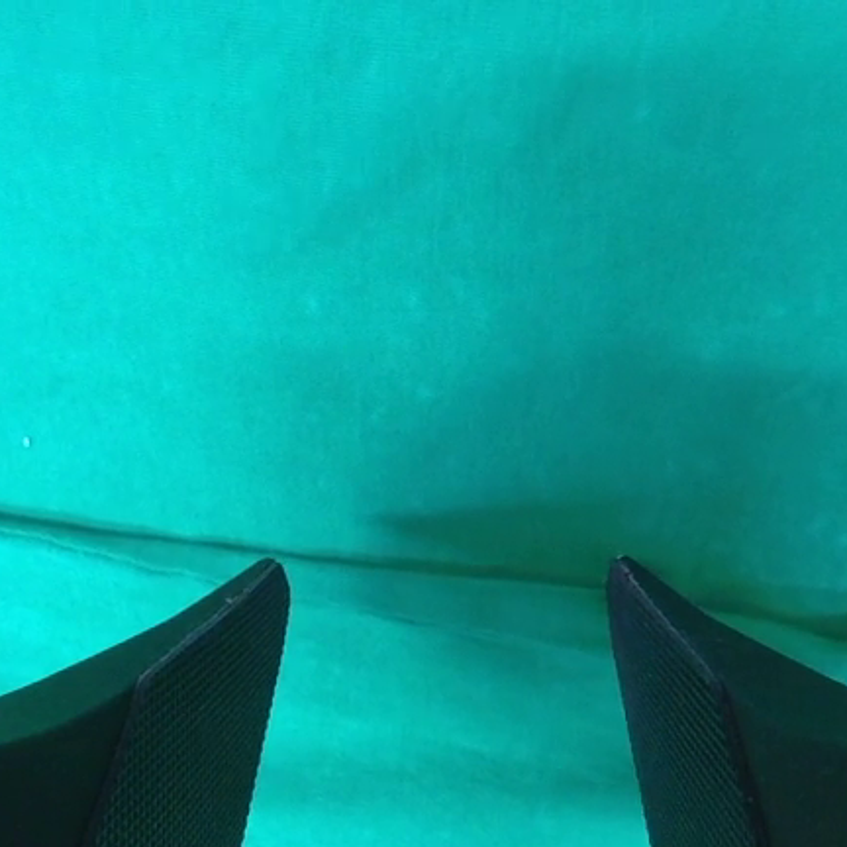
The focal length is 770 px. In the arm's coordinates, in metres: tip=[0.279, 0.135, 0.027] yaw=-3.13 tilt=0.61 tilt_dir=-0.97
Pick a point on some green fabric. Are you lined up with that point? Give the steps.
Green fabric: at (444, 304)
Where the gripper would land, going straight down: (469, 545)
Error right in the picture ≈ -0.004 m
Error up in the picture ≈ 0.050 m
Picture right, in the arm's axes = (cos(yaw), sin(yaw)) = (cos(-3.13), sin(-3.13)) = (-1.000, -0.012)
Picture up, in the arm's axes = (-sin(yaw), cos(yaw)) = (0.012, -1.000)
Move = error right × picture right + error up × picture up = -0.004 × (-1.000, -0.012) + 0.050 × (0.012, -1.000) = (0.005, -0.050) m
New position = tip + move = (0.279, 0.135) + (0.005, -0.050) = (0.284, 0.085) m
Distance to move = √(0.005² + (-0.050)²) = 0.050 m
Lined up (within 0.02 m)? 0.050 ≥ 0.02, so no
